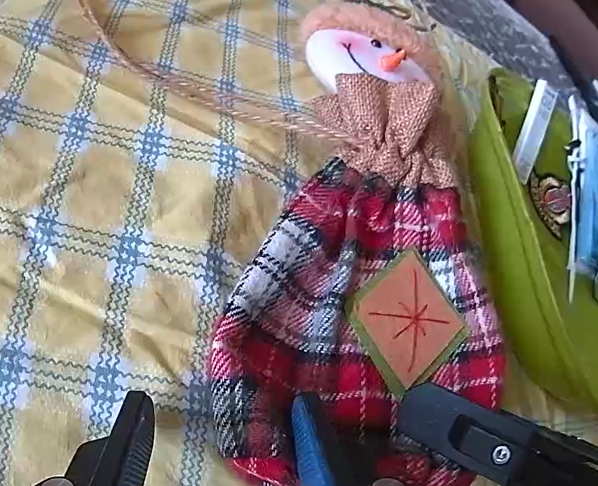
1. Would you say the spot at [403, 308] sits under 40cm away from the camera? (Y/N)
Y
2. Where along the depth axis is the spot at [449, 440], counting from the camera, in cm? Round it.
around 12cm
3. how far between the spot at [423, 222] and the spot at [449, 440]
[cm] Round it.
around 8cm
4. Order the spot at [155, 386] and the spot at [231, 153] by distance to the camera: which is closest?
the spot at [155, 386]
